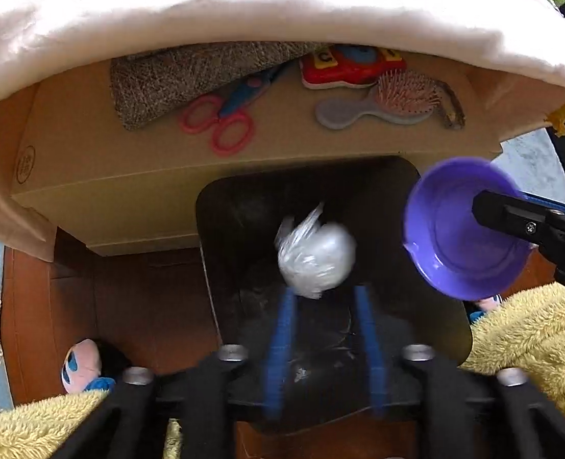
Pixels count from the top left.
Give me the depth of the point at column 88, row 372. I need it in cm.
29.9 centimetres

What's the z-distance of the point at column 328, row 30 from the camera in cm?
10.6 centimetres

Which is closer to the camera if you compare the point at column 113, row 224 and the point at column 202, row 129?
the point at column 202, row 129

What's the distance from my viewpoint to the point at column 180, row 342 in cm?
40.7 centimetres

Which is nearer to us in this shot, the point at column 548, row 55 or the point at column 216, row 179?
the point at column 548, row 55

Using depth, how far is the point at column 216, row 179 from the point at column 113, row 224 in cm?
15.3 centimetres

